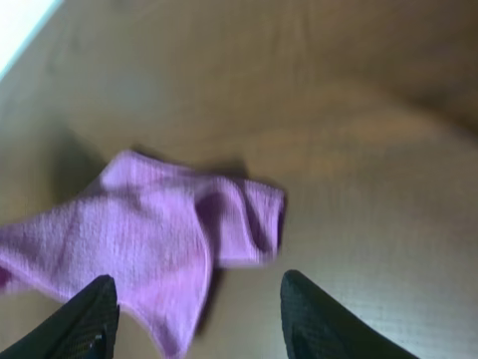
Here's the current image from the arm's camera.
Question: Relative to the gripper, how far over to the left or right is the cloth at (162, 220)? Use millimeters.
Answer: Maybe 27 millimeters to the left.

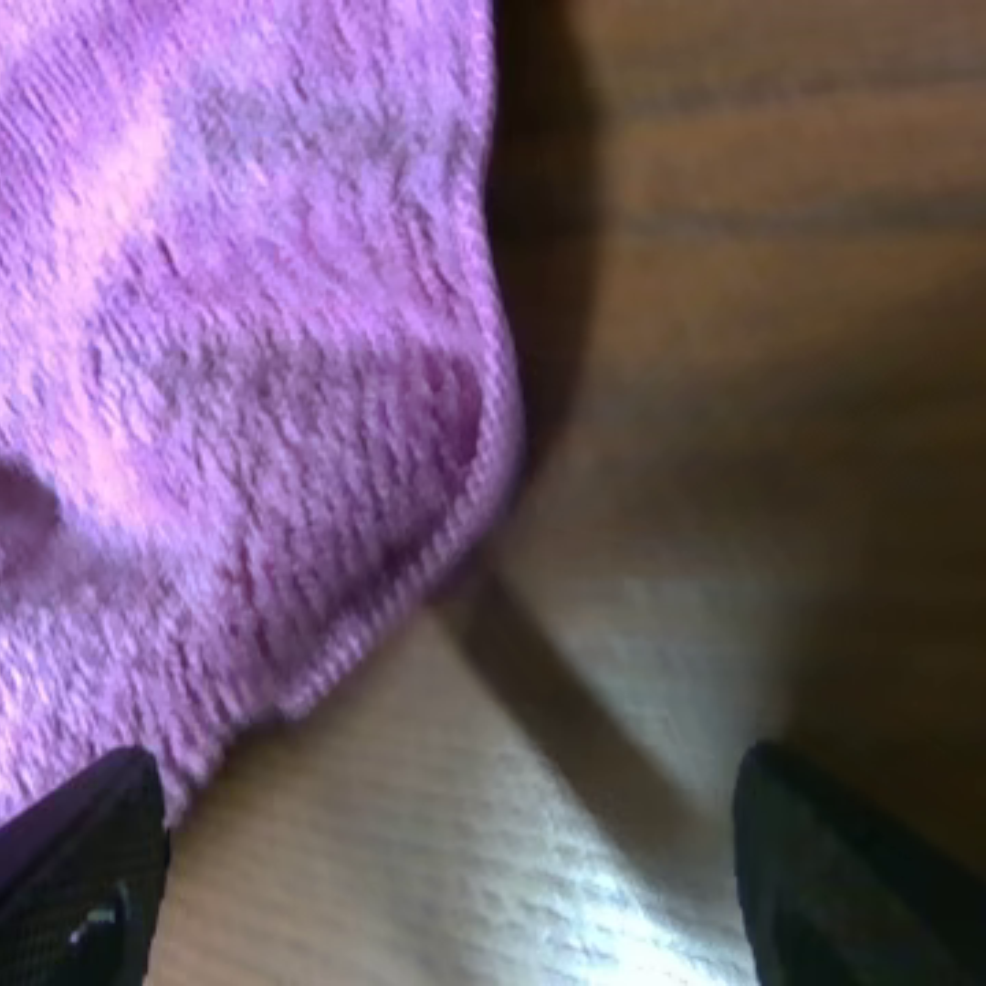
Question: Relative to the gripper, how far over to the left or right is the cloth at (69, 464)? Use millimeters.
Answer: Maybe 64 millimeters to the left.

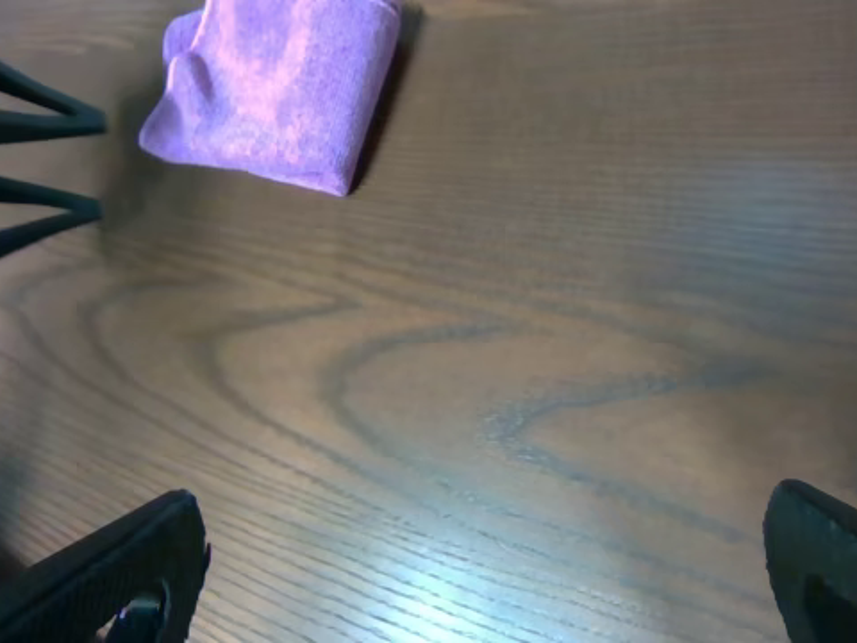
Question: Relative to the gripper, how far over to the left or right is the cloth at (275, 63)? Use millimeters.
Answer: Maybe 113 millimeters to the left.

